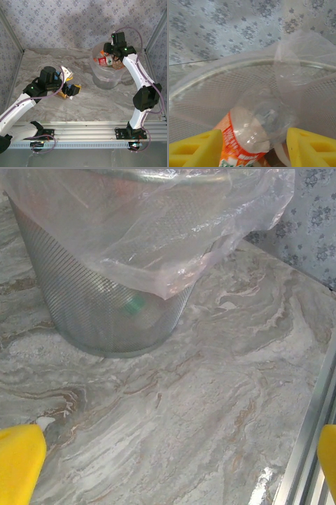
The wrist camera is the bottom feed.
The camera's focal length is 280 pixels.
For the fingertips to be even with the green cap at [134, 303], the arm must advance 9.4 in.
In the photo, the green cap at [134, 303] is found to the left of the gripper.
